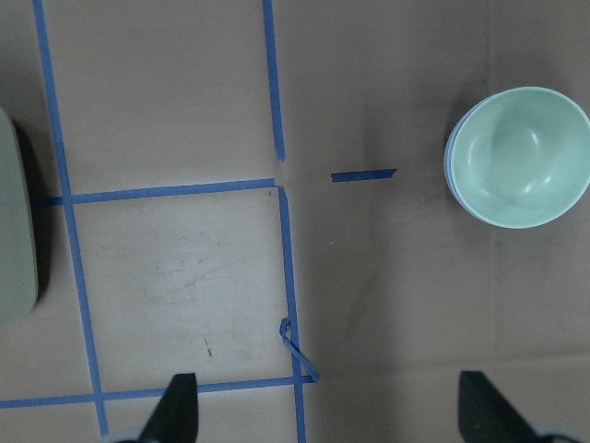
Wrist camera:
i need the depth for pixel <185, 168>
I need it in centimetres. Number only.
47.4

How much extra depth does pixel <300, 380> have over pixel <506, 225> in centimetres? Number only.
8.2

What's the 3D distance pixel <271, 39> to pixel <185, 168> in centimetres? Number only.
16.8

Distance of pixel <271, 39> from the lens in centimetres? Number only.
45.7

